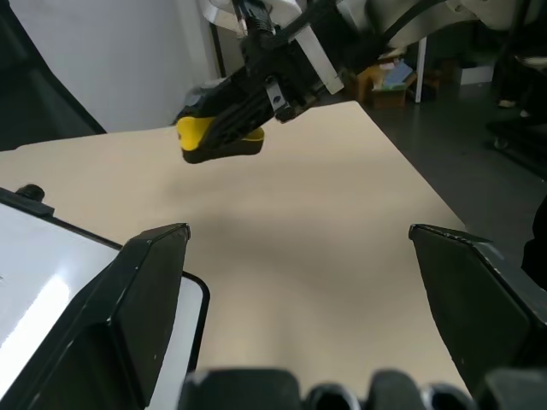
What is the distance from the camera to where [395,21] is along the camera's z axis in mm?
207

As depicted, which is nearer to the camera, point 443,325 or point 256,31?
point 443,325

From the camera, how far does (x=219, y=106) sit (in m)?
0.25

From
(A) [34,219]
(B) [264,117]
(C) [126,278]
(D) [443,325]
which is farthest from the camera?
(B) [264,117]

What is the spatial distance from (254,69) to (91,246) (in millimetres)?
147

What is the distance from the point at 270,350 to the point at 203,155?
0.509 ft

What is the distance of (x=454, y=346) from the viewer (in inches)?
3.14

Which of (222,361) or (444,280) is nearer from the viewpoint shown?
(444,280)

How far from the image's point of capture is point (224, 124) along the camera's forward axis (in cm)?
24.5

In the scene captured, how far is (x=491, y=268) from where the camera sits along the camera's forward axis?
68 millimetres

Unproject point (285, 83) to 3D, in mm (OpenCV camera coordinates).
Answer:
(8, -83, 225)

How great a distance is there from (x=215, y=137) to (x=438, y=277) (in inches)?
7.78

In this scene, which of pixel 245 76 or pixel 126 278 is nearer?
pixel 126 278

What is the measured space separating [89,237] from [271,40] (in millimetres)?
163

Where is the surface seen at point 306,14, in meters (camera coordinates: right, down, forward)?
(0.020, -0.121, 0.209)

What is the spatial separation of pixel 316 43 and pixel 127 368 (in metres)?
0.21

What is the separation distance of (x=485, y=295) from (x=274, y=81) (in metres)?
0.19

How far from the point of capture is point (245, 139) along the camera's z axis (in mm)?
273

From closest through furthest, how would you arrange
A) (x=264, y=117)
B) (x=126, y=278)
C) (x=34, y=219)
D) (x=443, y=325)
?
(x=126, y=278)
(x=443, y=325)
(x=34, y=219)
(x=264, y=117)

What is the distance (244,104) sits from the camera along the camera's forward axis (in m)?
0.24

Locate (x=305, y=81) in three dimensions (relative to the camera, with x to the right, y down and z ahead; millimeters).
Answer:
(21, -84, 224)

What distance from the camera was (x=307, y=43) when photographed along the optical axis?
0.21 meters

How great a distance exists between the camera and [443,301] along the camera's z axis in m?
0.09
